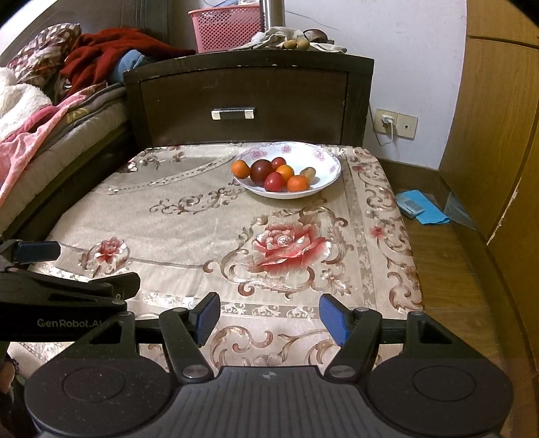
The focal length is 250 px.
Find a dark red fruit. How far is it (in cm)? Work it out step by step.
Location: (261, 167)
Opposite edges: (253, 181), (268, 160)
Apparent span = √((268 − 253)² + (181 − 160)²) = 26 px
Real span ≈ 4.2 cm
Depth = focal length × real span ÷ apparent span = 250 × 4.2 ÷ 26 = 40.4 cm
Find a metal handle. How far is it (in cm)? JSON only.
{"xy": [219, 113], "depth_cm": 45.8}
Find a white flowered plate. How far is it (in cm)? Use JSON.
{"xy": [300, 155], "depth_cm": 45.6}
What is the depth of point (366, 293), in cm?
25.5
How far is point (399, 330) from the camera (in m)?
0.077
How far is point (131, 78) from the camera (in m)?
0.418
